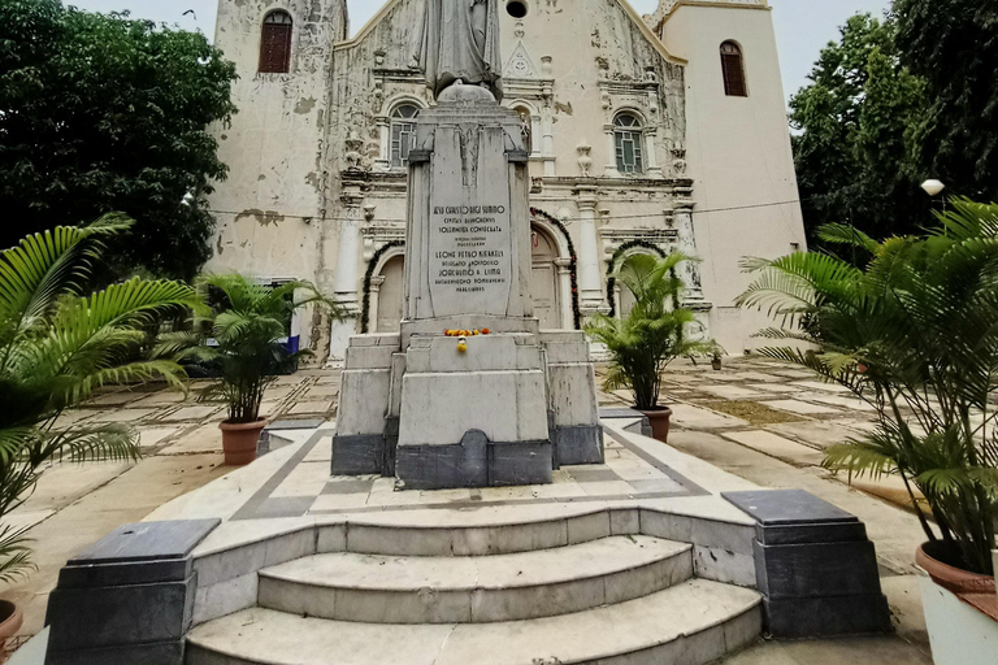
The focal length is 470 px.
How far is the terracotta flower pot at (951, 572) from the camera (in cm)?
179.0
